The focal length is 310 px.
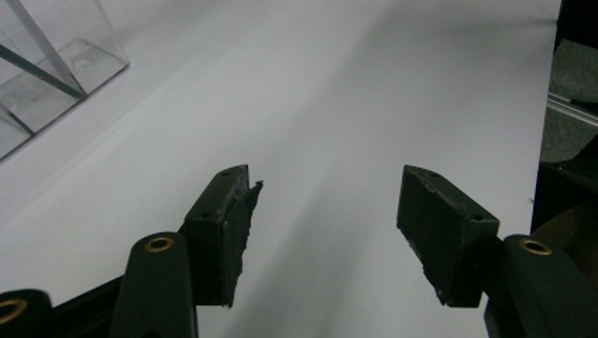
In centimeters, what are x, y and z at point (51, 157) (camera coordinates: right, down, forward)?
(-15.9, -0.8, 19.5)

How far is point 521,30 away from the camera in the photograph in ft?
1.007

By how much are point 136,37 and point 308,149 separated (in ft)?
0.594

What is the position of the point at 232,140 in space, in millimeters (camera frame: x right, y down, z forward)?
(-46, -20, 212)

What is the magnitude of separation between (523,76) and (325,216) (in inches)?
9.10

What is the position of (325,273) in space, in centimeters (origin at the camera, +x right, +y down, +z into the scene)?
(1.5, 5.9, 17.2)

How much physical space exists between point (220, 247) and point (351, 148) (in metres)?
0.159

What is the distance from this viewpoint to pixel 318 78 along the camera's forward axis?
0.249 meters

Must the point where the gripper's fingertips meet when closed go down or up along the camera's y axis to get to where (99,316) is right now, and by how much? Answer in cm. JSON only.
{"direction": "down", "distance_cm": 2.2}

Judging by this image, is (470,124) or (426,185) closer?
(426,185)

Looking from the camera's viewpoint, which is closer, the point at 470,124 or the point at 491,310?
the point at 491,310

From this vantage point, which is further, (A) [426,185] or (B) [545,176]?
(B) [545,176]

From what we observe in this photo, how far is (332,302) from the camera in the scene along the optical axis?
16.4 centimetres

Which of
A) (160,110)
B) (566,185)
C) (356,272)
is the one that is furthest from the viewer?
(566,185)

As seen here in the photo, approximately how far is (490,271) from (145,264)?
75 millimetres

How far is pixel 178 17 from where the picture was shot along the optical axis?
27.5 centimetres

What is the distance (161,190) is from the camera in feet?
0.620

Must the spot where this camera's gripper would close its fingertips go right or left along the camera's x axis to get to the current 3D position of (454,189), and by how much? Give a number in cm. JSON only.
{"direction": "right", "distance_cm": 3.4}

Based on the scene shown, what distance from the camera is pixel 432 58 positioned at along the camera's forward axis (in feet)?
0.896

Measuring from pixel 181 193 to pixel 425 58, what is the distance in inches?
9.17

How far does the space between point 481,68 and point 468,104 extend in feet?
0.169

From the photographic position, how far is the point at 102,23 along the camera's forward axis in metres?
0.204

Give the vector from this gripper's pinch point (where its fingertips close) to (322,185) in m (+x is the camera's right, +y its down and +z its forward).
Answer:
(0.005, 0.003, 0.086)

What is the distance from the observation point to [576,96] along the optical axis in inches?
48.76

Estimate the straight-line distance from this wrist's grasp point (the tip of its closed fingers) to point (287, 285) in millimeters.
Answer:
79

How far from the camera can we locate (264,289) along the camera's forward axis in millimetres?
165

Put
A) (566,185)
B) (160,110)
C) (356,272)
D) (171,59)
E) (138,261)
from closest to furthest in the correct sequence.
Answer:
1. (138,261)
2. (356,272)
3. (160,110)
4. (171,59)
5. (566,185)
